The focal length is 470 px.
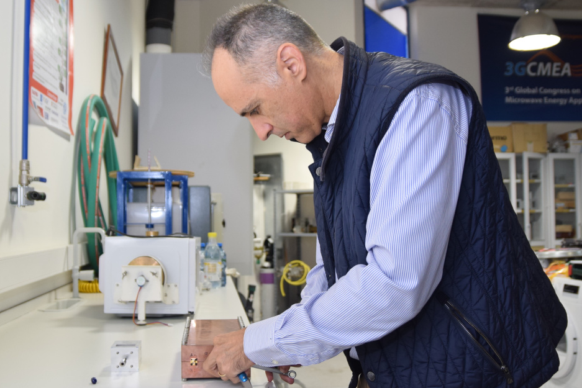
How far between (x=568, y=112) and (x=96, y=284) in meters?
6.69

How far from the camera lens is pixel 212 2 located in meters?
5.61

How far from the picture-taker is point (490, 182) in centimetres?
86

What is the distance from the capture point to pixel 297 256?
5103 millimetres

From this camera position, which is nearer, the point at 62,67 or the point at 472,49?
the point at 62,67

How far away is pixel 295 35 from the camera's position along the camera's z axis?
3.09ft

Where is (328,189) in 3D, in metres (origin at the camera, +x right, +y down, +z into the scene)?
(0.08, -0.01, 0.98)

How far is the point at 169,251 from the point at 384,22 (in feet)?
17.5

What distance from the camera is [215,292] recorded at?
217cm

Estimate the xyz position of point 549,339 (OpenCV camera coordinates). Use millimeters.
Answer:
(468, 265, 881)

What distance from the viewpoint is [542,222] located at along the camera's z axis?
6.30 meters

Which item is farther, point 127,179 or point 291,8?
point 291,8

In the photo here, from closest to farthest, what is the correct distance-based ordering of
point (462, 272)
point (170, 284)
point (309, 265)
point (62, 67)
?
point (462, 272) → point (170, 284) → point (62, 67) → point (309, 265)

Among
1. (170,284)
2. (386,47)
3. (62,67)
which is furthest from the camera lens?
(386,47)

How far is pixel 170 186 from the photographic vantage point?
2.18m

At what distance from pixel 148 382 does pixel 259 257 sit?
4705 mm

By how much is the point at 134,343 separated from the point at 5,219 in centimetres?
75

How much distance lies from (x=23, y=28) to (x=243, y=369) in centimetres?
141

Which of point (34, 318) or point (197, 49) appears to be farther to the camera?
point (197, 49)

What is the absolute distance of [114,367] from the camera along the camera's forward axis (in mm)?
1016

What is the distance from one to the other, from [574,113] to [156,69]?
573cm

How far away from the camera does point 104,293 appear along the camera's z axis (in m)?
1.52

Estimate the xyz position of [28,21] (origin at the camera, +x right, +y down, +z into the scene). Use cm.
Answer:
(-92, -60, 161)
